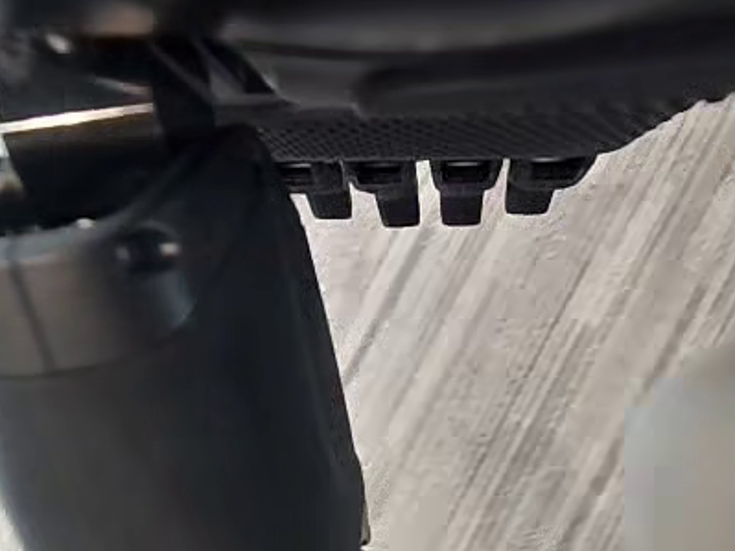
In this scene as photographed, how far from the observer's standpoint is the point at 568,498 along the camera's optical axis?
56.2 centimetres

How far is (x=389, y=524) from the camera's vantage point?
621mm

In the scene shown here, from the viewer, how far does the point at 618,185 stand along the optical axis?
0.615 metres

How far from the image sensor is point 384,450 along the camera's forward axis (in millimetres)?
643

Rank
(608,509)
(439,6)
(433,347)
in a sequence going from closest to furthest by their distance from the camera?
1. (439,6)
2. (608,509)
3. (433,347)

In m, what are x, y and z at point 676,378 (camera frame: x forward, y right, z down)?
(0.552, 0.322, 0.108)

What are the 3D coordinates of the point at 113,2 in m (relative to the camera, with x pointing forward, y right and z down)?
(0.041, -0.018, -0.019)

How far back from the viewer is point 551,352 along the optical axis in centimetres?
60.1

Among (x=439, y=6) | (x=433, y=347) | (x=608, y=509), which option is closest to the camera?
(x=439, y=6)

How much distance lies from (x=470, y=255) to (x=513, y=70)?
0.623 metres

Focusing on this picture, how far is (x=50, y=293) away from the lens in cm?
4.2

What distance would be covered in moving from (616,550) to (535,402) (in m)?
0.164

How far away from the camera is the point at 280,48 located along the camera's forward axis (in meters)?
0.044

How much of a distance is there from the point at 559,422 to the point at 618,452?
0.212 ft

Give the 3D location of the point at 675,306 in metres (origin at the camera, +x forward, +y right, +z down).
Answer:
(0.566, 0.327, 0.034)

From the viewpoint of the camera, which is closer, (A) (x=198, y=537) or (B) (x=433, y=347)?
(A) (x=198, y=537)

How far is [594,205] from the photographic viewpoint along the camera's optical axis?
2.031ft

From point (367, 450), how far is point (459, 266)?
24.6 cm

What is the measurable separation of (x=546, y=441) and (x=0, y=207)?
61.1 cm

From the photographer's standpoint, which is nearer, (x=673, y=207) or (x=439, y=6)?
(x=439, y=6)

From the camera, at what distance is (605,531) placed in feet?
1.783

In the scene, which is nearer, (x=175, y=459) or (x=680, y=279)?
(x=175, y=459)

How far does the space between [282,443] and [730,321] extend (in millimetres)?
623
